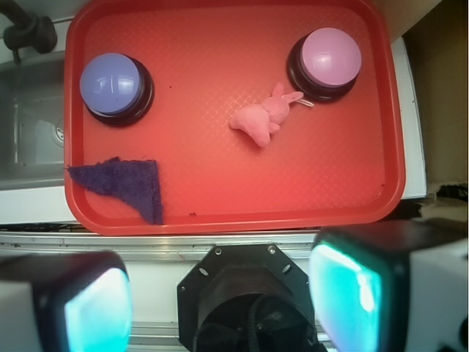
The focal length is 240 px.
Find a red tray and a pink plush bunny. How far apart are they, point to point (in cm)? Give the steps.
Red tray: pixel (381, 111), depth ≈ 29.5 cm
Pink plush bunny: pixel (260, 119), depth ≈ 25.9 cm
Offset across the image ≈ 16.2 cm
Depth offset = 29.5 - 25.9 = 3.6 cm
Distance = √(offset across the image² + depth offset²) = √(16.2² + 3.6²) = 16.6 cm
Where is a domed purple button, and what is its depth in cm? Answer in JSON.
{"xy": [112, 83], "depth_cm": 25.9}
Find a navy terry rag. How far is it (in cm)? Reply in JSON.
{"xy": [124, 183], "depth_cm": 27.7}
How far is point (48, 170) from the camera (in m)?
0.288
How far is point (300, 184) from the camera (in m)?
0.290
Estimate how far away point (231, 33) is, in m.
0.300
